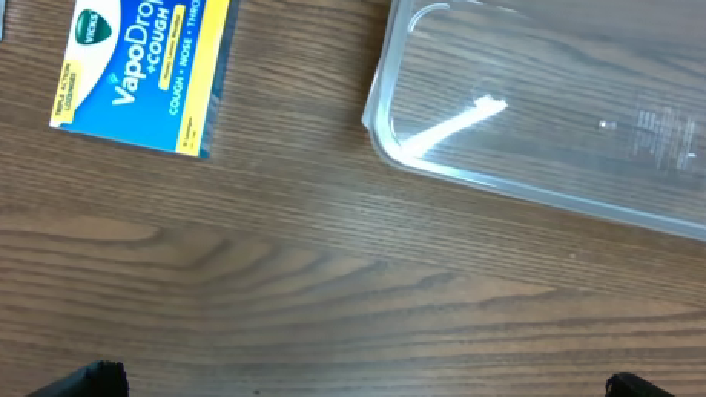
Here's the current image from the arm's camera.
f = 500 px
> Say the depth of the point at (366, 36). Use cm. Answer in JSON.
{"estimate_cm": 31}
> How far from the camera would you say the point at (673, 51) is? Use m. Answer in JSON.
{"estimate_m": 0.33}
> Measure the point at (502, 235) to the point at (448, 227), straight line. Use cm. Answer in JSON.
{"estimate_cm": 4}
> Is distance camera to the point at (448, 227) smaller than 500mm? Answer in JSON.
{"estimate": true}
